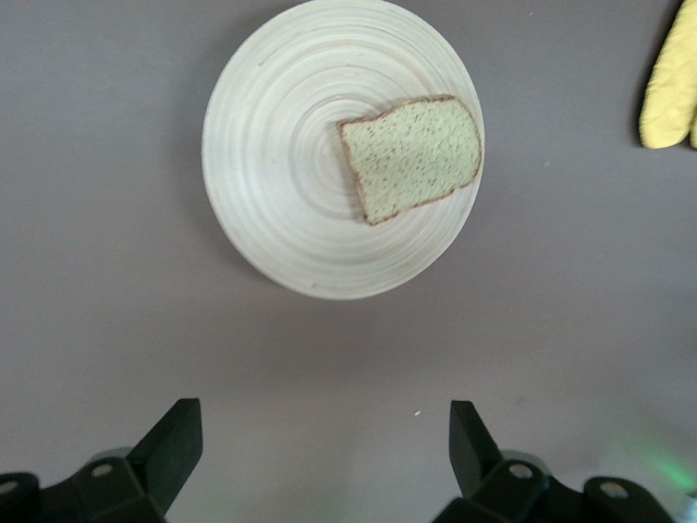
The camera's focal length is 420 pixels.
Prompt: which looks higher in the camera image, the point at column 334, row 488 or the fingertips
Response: In the camera image, the fingertips appear higher than the point at column 334, row 488.

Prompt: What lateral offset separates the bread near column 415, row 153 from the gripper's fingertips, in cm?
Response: Best guess: 7.9 cm to the right.

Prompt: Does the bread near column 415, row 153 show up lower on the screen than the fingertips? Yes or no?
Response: No.

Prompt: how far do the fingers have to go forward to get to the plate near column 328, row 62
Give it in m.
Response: Roughly 0.281 m ahead of the tips.

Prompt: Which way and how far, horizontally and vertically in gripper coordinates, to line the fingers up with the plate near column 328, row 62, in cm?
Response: The gripper should go 1.4 cm to the left and 24.3 cm up.

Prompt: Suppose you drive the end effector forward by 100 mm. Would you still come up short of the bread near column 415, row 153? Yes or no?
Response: yes

